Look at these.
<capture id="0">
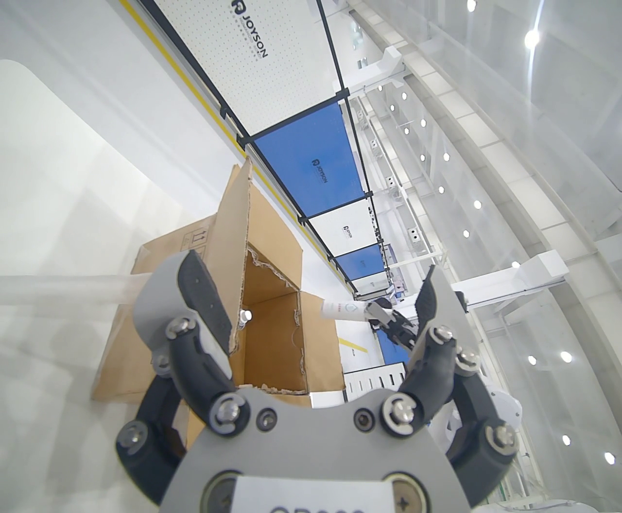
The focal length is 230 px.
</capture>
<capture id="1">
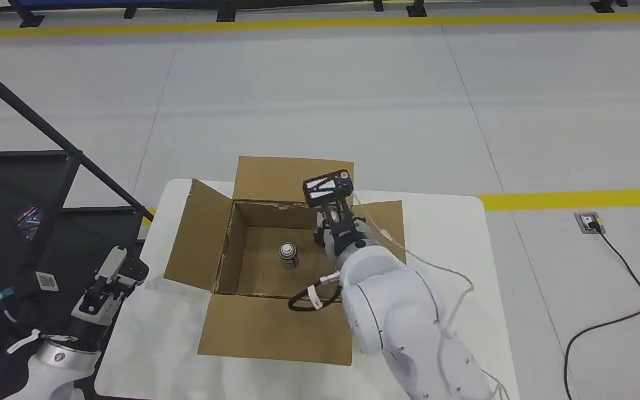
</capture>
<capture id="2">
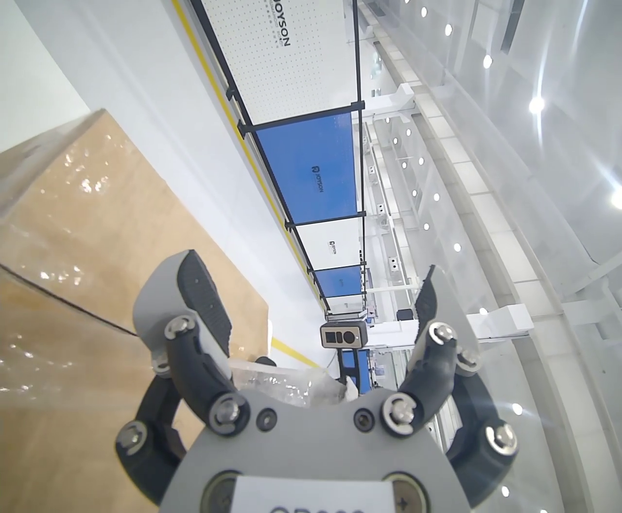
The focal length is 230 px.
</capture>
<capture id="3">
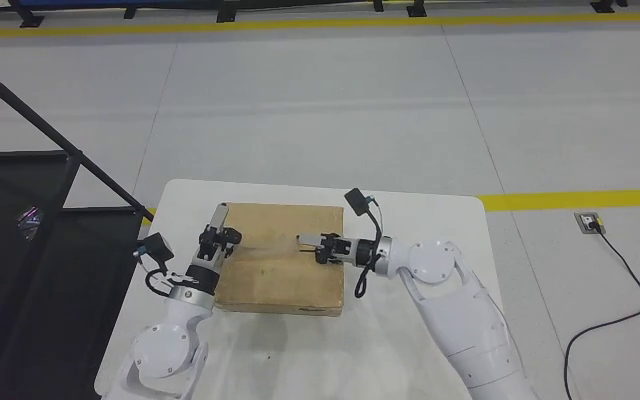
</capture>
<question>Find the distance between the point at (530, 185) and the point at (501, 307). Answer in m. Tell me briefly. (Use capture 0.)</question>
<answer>Somewhere around 3.01 m.</answer>
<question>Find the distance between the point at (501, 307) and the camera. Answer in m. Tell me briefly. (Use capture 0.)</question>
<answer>Roughly 5.74 m from the viewpoint.</answer>
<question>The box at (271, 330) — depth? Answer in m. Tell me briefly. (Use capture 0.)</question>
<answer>Close to 0.56 m.</answer>
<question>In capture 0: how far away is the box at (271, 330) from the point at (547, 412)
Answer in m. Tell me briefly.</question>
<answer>It comes to 7.38 m.</answer>
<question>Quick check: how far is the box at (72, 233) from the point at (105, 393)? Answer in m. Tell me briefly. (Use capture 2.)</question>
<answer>Somewhere around 0.09 m.</answer>
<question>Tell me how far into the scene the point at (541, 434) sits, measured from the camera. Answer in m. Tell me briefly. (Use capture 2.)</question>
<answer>Roughly 4.13 m.</answer>
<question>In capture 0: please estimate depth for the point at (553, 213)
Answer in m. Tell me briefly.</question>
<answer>4.51 m.</answer>
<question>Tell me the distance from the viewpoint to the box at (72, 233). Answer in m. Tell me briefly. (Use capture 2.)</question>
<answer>About 0.12 m.</answer>
